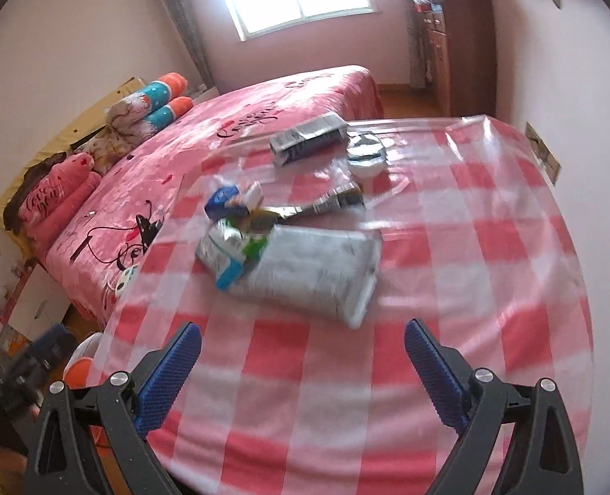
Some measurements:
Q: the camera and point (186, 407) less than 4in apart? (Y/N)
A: N
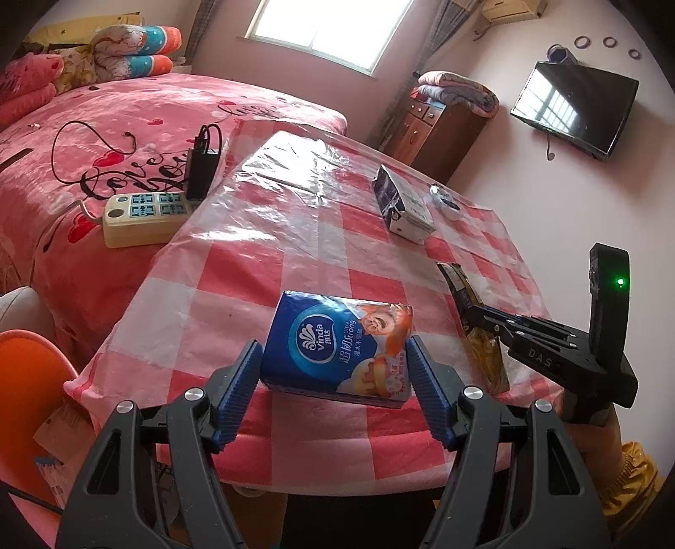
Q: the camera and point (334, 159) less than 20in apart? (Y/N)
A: Y
